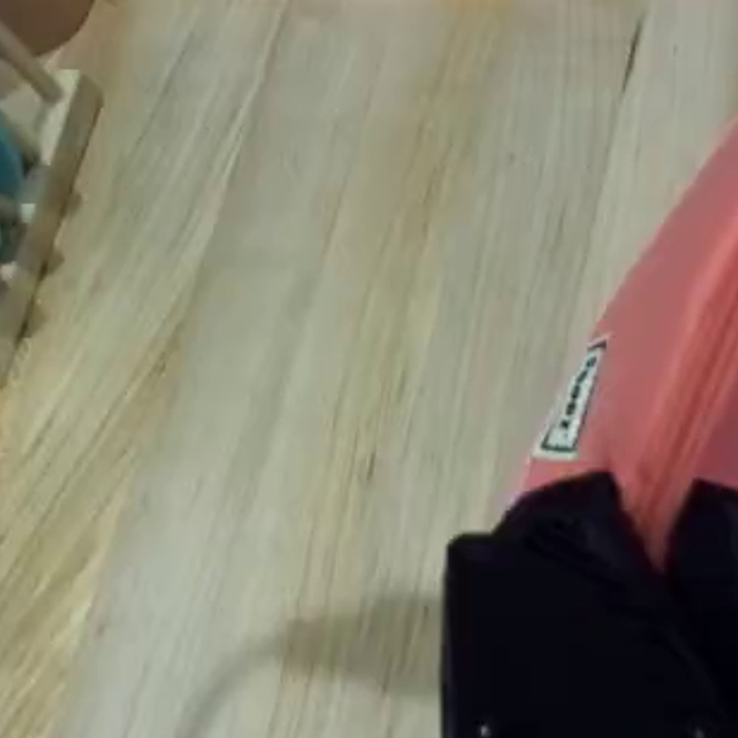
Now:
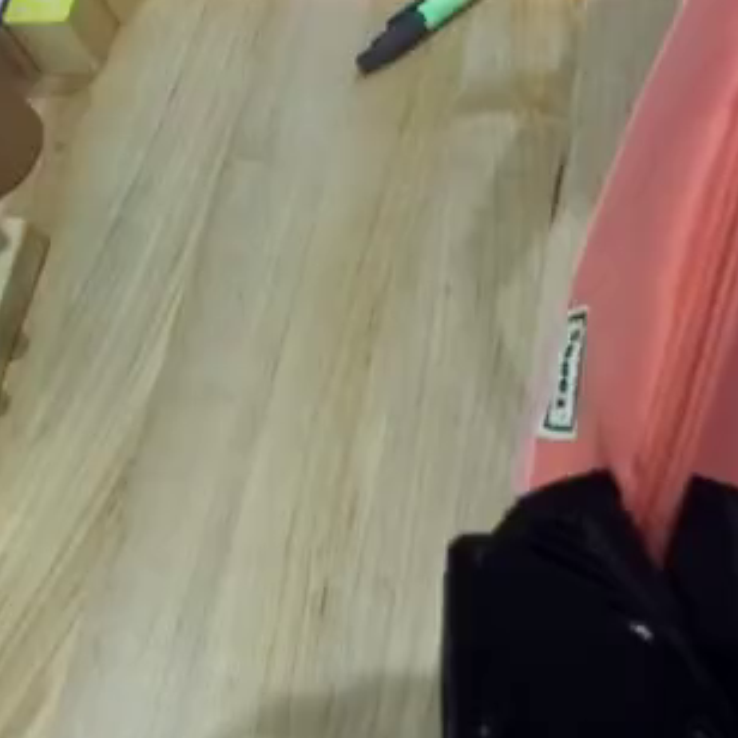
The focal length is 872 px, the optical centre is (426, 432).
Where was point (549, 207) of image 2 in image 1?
[622, 74]
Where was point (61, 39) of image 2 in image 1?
out of view
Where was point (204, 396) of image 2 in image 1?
[257, 260]
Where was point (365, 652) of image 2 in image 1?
[411, 520]
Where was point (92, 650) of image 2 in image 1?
[141, 505]
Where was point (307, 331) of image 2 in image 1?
[364, 198]
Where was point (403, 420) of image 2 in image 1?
[459, 292]
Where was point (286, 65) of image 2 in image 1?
out of view
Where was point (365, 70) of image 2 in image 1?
out of view
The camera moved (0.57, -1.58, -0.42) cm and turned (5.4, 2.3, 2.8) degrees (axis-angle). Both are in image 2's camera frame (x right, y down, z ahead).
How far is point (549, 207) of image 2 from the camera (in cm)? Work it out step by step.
Same point in image 1: (622, 74)
Lens distortion: small
Without the rotation = (622, 74) rotated by (-5.4, -2.3, -2.8) degrees = (565, 161)
Disparity in y = 161 - 207 = -46 px
Pixels from centre = 161 - 432 = -271 px
Depth = (focal length * move down - pixels from centre * move ahead) / disparity = (872 * (-1.58) - (-271) * (-0.42)) / (-46) = (-1377.76 - 113.82) / (-46) = -1491.58 / (-46) = 32.4 cm
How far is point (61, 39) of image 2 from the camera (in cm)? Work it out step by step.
Same point in image 1: out of view, so can't triangulate
Estimated depth ≈ 37.1 cm
